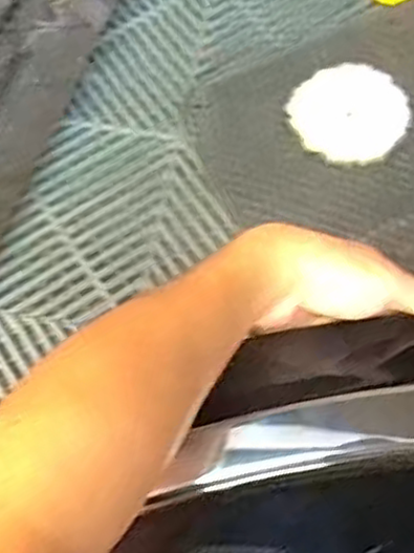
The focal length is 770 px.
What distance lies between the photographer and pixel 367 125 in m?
0.678

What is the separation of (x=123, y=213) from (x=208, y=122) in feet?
0.384

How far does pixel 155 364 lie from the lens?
331mm

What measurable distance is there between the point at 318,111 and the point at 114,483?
0.474 metres

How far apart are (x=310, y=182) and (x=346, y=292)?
0.246 m

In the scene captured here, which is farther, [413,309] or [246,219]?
[246,219]

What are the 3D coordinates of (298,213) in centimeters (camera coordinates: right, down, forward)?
(7.8, -5.4, 66.7)

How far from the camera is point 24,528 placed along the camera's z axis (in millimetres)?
255

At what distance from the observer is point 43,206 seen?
680mm

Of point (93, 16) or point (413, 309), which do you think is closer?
point (413, 309)

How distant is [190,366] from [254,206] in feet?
1.129

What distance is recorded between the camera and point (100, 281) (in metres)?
0.657

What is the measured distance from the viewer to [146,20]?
767 mm

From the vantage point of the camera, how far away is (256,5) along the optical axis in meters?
0.773

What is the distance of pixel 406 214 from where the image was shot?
66.4cm

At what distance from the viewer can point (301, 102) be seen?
69.2cm

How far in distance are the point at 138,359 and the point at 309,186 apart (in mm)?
381

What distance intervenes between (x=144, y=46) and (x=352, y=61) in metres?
0.201

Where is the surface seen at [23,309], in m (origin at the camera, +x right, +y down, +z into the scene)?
(-0.155, 0.028, 0.646)

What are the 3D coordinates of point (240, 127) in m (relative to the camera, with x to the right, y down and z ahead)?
(0.030, -0.135, 0.703)
